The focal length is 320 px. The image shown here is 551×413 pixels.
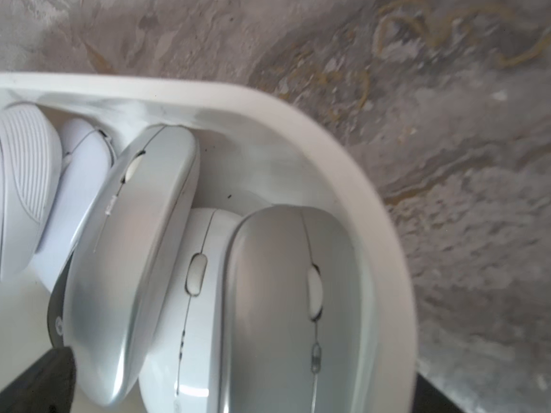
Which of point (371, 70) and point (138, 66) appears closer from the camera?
point (371, 70)

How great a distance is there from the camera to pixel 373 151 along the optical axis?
125 millimetres

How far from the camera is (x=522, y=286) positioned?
0.374ft

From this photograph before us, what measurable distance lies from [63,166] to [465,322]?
0.601ft

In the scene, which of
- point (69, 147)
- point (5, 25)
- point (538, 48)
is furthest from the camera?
point (5, 25)

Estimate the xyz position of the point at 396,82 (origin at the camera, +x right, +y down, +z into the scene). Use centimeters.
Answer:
(4.2, -4.2, 12.0)

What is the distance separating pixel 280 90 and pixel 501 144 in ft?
0.25

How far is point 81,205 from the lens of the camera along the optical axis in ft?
0.49

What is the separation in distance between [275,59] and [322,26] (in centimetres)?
2.2

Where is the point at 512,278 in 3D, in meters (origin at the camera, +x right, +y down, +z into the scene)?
(0.072, 0.020, 0.115)

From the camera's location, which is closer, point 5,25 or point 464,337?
point 464,337

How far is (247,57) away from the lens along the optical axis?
0.460ft

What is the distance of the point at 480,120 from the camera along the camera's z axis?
0.369 feet

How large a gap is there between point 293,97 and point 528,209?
0.275ft

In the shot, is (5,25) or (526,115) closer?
(526,115)

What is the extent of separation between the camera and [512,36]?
0.11m

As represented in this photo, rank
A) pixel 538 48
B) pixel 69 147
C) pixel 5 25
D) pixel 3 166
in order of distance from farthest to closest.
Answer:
pixel 5 25 → pixel 69 147 → pixel 3 166 → pixel 538 48

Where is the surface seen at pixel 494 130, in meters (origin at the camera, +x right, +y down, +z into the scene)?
(0.067, -0.023, 0.112)

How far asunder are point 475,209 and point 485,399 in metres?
0.06

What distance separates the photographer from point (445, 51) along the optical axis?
0.372 ft

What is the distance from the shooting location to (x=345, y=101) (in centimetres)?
12.7

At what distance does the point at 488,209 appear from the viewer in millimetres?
115

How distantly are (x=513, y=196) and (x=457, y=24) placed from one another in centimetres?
5.4
